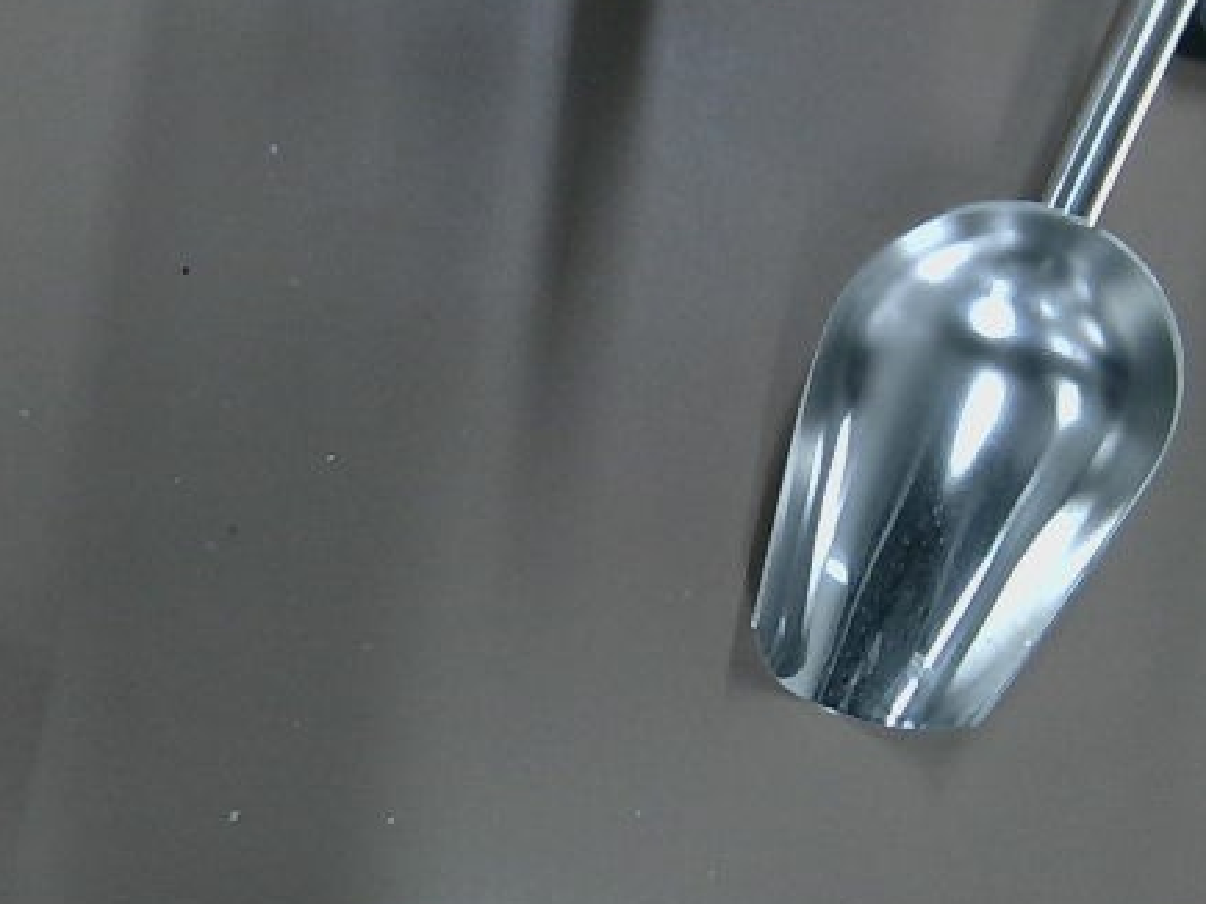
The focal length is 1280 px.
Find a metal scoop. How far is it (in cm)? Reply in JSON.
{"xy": [991, 400], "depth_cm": 33.3}
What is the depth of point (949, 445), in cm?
33.4
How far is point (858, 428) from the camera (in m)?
0.337
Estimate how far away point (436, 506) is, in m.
0.359
